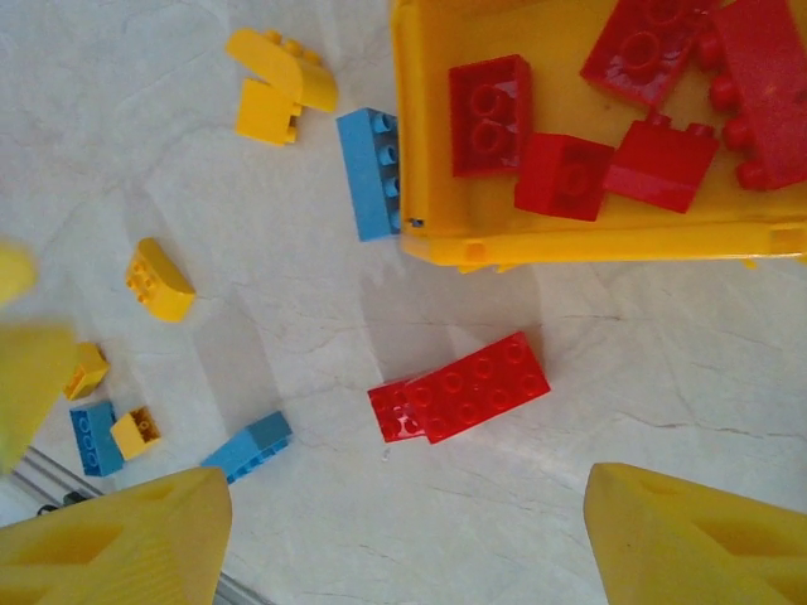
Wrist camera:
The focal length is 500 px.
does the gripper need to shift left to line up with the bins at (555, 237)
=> no
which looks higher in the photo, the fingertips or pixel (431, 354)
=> In the photo, pixel (431, 354) appears higher than the fingertips.
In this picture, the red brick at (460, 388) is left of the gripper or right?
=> It's right for the red brick at (460, 388).
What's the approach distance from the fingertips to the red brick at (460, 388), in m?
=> 0.125 m along the approach axis.
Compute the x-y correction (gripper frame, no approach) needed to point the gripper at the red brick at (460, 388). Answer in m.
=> It's 0.028 m right and 0.067 m down.
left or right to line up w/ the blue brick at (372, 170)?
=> From what I can see, left.
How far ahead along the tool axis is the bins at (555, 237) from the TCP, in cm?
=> The bins at (555, 237): 8.6 cm.
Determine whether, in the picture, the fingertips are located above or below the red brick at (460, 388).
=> The fingertips appear below the red brick at (460, 388) in the picture.
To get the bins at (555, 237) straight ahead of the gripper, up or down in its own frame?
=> Move up.
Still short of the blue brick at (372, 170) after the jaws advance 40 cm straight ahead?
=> no
